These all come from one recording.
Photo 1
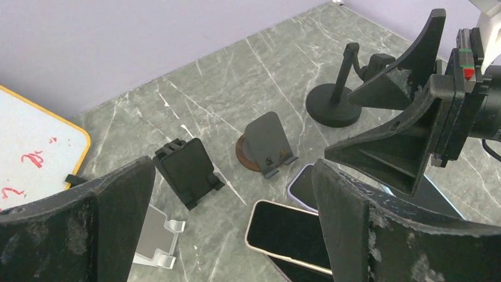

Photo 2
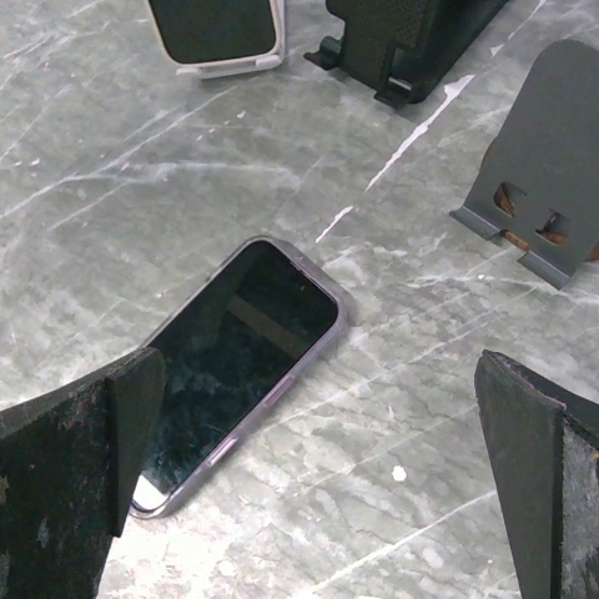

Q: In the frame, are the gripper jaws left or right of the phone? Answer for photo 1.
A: Left.
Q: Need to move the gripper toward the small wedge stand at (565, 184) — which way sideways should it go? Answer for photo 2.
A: Right.
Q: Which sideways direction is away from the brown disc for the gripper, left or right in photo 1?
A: Left.
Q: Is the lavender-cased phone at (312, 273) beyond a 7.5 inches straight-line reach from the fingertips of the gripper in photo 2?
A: Nope.
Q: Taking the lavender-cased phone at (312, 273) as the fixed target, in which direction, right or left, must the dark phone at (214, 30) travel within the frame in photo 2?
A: Right.
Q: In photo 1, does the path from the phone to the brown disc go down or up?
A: Up.
